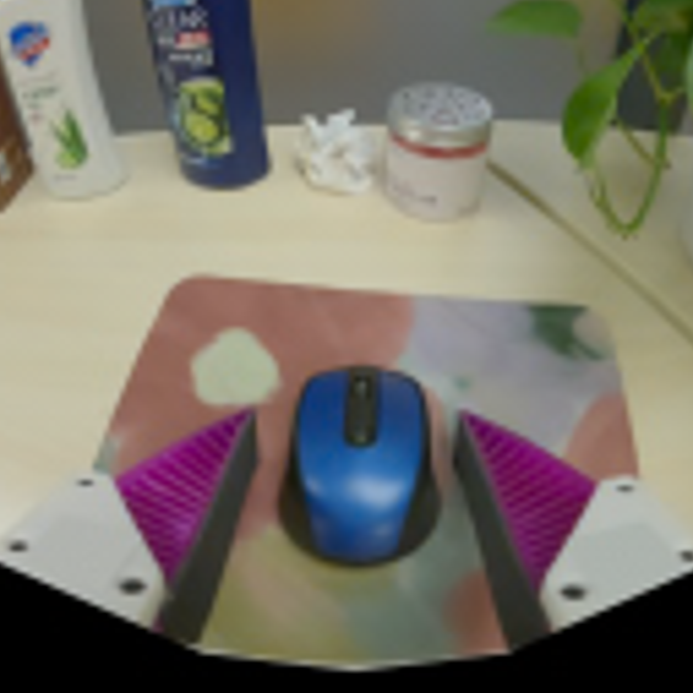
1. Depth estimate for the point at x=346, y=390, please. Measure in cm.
20 cm or so.
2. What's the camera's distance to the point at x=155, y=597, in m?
It's 0.08 m away.
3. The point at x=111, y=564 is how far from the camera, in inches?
Looks like 3 in.
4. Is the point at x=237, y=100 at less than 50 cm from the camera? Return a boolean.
true
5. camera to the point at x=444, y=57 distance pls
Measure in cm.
Estimated at 42 cm.
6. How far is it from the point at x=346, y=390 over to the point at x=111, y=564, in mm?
roughly 131 mm
